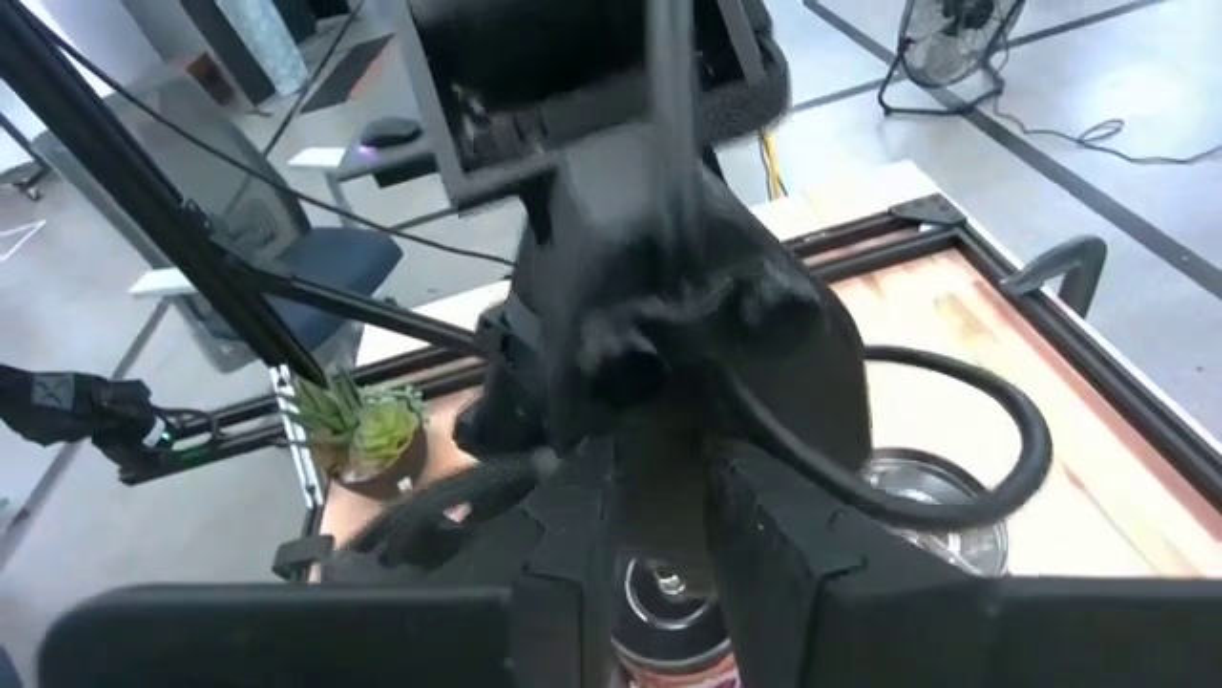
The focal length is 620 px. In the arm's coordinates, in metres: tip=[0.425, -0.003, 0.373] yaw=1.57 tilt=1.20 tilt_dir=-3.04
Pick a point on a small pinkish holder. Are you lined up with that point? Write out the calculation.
Small pinkish holder: pixel (669, 602)
Going straight down, the gripper lands at: (670, 467)
Error right in the picture: about -0.026 m
Error up in the picture: about 0.050 m, ignoring height (the point only appears below the landing spot because of the viewpoint)
Picture right, in the arm's axes = (cos(yaw), sin(yaw)) = (cos(1.57), sin(1.57)) = (0.001, 1.000)
Picture up, in the arm's axes = (-sin(yaw), cos(yaw)) = (-1.000, 0.001)
Move = error right * picture right + error up * picture up = -0.026 * (0.001, 1.000) + 0.050 * (-1.000, 0.001) = (-0.050, -0.026) m
New position = tip + move = (0.425, -0.003) + (-0.050, -0.026) = (0.375, -0.029) m
Length of the move = sqrt((-0.050)^2 + (-0.026)^2) = 0.056 m
Lined up (within 0.02 m)? 0.056 >= 0.02, so no
